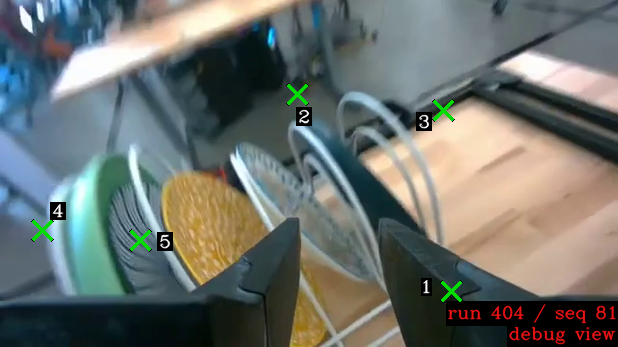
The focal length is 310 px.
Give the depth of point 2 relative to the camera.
2.45 meters

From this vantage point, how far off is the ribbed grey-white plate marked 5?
0.23 meters

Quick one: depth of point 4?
2.03 meters

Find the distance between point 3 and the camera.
0.56 meters

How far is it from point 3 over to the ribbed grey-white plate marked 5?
0.52 meters

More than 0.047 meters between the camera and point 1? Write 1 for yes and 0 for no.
1

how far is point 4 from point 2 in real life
1.98 meters

